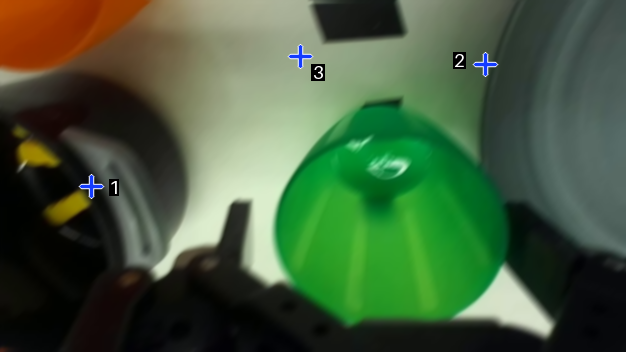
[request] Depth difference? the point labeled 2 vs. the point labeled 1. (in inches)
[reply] 2.0in
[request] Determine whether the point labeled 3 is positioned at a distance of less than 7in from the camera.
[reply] No
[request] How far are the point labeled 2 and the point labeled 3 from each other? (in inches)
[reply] 3.3in
